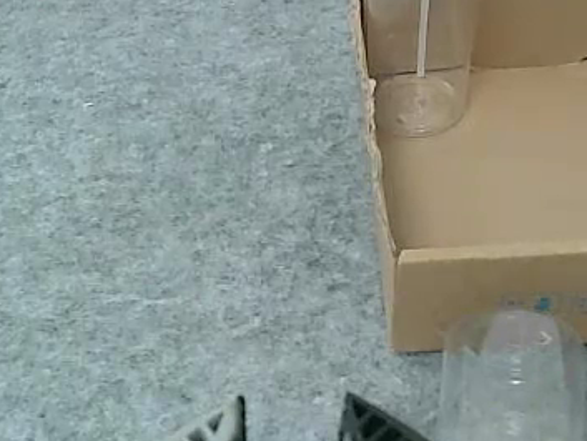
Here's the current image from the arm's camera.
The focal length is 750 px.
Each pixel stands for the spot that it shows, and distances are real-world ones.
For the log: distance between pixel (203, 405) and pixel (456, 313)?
3.5 in.
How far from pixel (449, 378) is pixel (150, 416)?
3.9 in.
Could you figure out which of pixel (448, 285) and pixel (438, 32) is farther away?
Pixel (438, 32).
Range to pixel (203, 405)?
9.6 in.
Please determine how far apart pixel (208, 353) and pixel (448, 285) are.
3.5 in.
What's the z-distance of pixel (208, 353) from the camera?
10.2 in.
